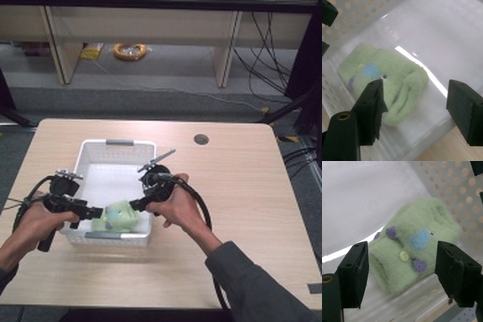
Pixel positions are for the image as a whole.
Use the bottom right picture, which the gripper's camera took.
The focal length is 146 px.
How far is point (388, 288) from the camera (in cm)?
15.8
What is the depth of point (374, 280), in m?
0.179
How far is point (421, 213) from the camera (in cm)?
16.1
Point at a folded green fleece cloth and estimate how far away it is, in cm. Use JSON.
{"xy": [410, 252], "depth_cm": 15.7}
